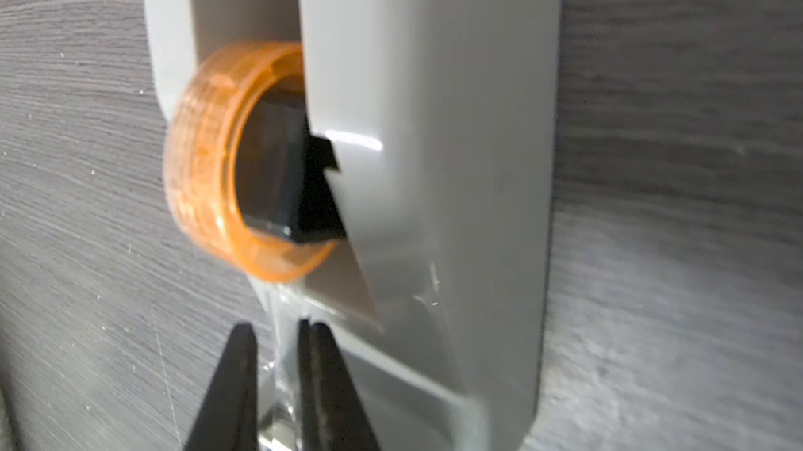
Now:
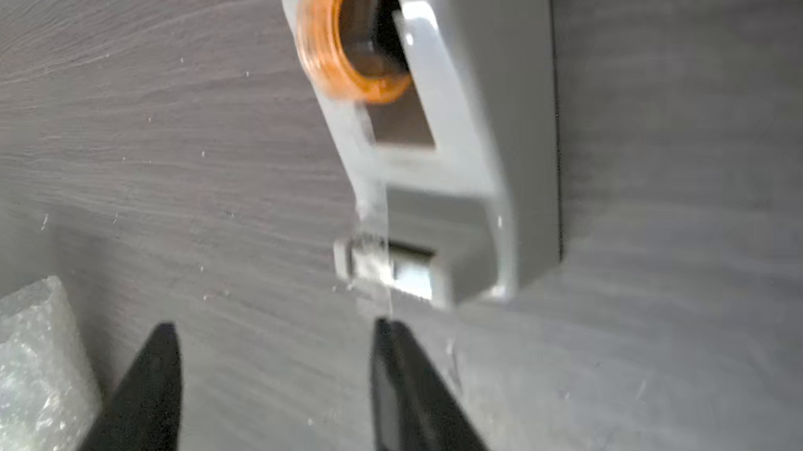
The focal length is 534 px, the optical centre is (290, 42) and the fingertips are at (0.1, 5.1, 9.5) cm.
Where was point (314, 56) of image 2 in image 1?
[195, 199]
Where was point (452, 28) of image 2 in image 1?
[418, 209]
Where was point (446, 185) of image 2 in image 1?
[393, 366]
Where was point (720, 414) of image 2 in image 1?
out of view
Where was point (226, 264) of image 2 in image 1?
[125, 301]
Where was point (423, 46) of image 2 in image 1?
[369, 211]
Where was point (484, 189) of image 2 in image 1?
[447, 392]
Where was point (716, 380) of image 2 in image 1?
out of view
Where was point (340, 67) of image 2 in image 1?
[230, 231]
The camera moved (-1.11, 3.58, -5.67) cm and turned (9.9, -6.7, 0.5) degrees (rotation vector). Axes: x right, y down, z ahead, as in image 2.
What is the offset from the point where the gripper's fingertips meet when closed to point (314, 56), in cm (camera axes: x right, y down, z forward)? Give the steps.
Match in image 1: (195, 199)
Lens distortion: small
With the camera's turn undone = (195, 199) rotated by (-9.9, 6.7, -0.5) degrees = (256, 303)
Parallax in y = 303 - 56 = 247 px
Pixels from centre = 303 - 42 = 261 px
Depth = (focal length · move down - pixels from centre · move ahead) / parallax = (534 · 3.58 - 261 · (-5.67)) / 247 = (1911.72 - (-1479.87)) / 247 = 3391.59 / 247 = 13.7 cm
Right of the camera = (x - centre x) · depth / focal length = (314 - 290) · 13.7 / 534 = 0.6 cm
Down from the camera = (y - centre y) · depth / focal length = (56 - 42) · 13.7 / 534 = 0.4 cm
Offset = (right, down, depth) - fingertips = (0.6, 0.4, 13.7) - (0.1, 5.1, 9.5) = (0.5, -4.7, 4.2) cm
Between the fingers? no
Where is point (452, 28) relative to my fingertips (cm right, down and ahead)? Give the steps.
Match in image 1: (418, 209)
Lens distortion: small
With the camera's turn undone = (418, 209) rotated by (-9.9, 6.7, -0.5) degrees = (501, 325)
Parallax in y = 325 - 28 = 297 px
Pixels from centre = 325 - 42 = 283 px
Depth = (focal length · move down - pixels from centre · move ahead) / parallax = (534 · 3.58 - 283 · (-5.67)) / 297 = (1911.72 - (-1604.61)) / 297 = 3516.33 / 297 = 11.8 cm
Right of the camera = (x - centre x) · depth / focal length = (452 - 290) · 11.8 / 534 = 3.6 cm
Down from the camera = (y - centre y) · depth / focal length = (28 - 42) · 11.8 / 534 = -0.3 cm
Offset = (right, down, depth) - fingertips = (3.6, -0.3, 11.8) - (0.1, 5.1, 9.5) = (3.5, -5.4, 2.3) cm
Between the fingers? no
